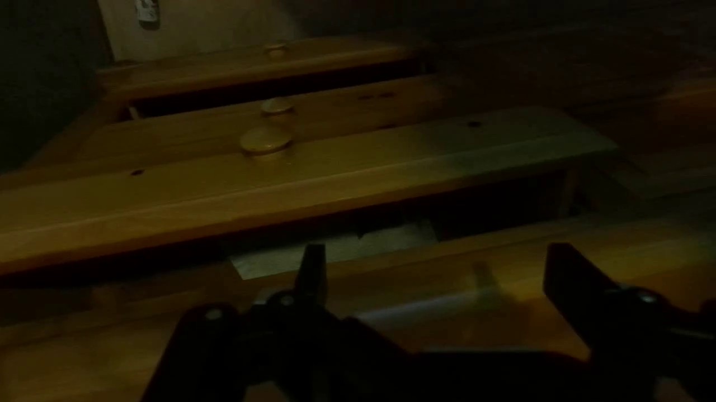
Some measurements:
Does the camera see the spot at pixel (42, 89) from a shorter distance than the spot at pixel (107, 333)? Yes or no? no
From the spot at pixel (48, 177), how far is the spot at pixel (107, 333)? 23 centimetres
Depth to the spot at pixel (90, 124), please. 60 centimetres
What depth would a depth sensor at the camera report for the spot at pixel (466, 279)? 22 centimetres
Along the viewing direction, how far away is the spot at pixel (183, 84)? 64 centimetres
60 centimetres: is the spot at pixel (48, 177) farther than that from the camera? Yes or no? no
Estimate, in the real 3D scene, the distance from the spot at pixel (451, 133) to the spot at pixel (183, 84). 48 centimetres
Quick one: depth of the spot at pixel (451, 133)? 35 centimetres
